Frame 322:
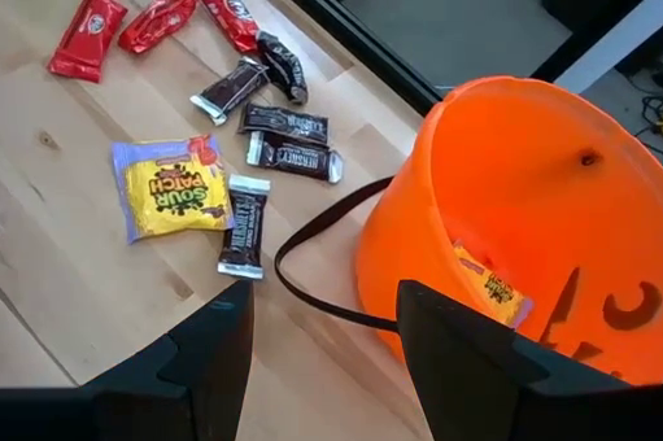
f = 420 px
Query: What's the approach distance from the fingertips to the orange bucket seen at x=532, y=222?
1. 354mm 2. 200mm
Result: 2
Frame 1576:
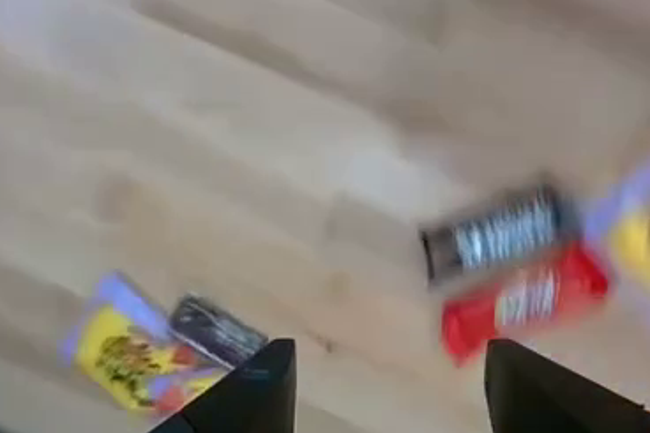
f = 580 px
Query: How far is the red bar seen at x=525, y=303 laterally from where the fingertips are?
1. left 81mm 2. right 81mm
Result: 2
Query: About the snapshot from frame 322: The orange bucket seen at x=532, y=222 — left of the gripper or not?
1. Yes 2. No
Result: 2
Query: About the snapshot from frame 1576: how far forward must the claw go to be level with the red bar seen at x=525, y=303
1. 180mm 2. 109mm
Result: 1
